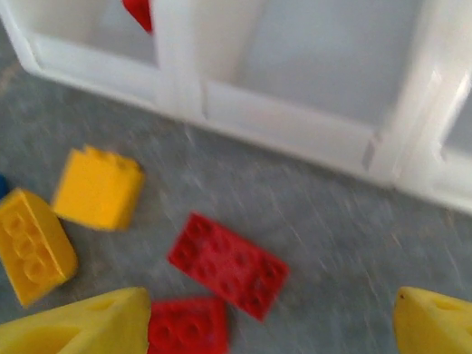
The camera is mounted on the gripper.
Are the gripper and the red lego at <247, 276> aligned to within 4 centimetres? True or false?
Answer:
false
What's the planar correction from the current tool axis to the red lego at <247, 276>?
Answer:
1.3 centimetres to the left, 6.1 centimetres down
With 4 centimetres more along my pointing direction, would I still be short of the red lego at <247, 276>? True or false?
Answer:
true
